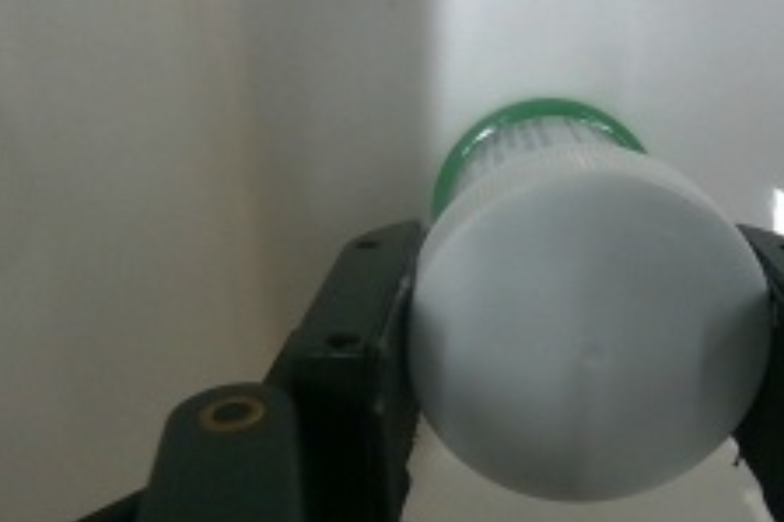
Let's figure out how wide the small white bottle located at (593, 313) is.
Looks like 0.040 m.
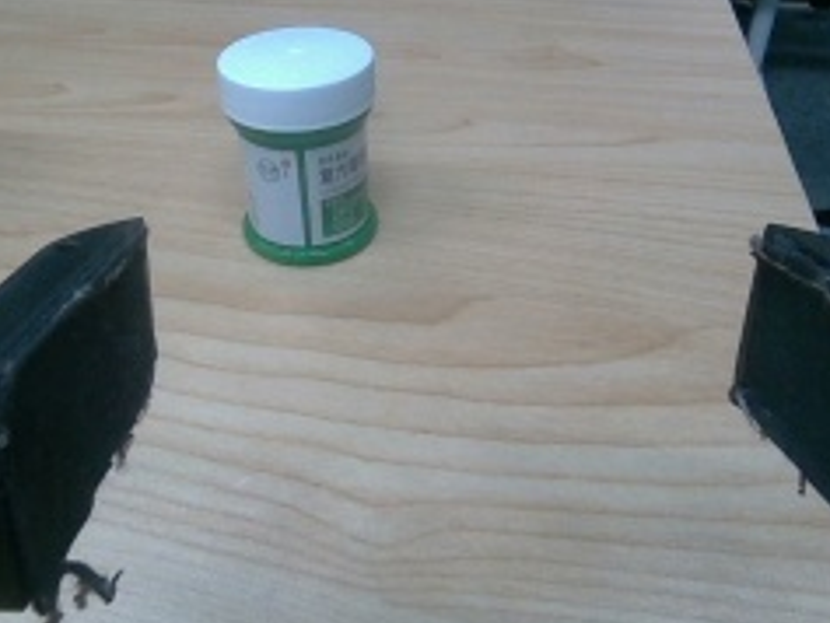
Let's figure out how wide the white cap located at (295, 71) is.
Looks like 0.037 m.
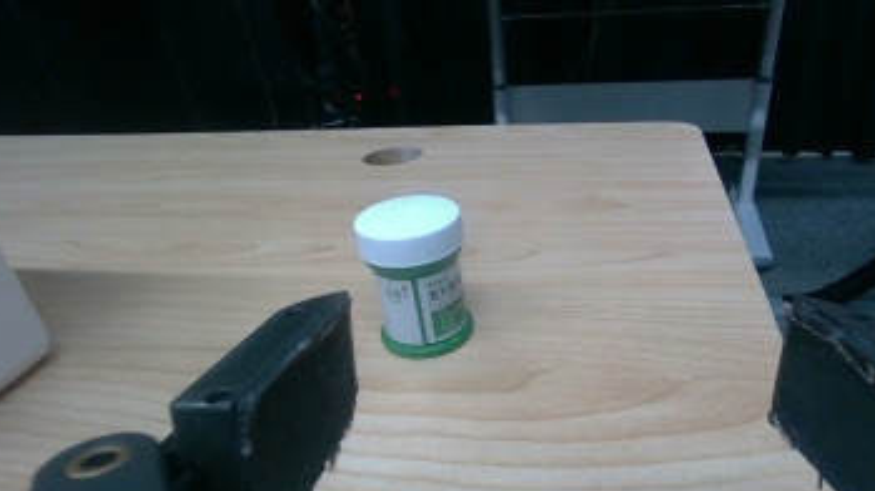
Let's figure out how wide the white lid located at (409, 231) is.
Looks like 0.037 m.
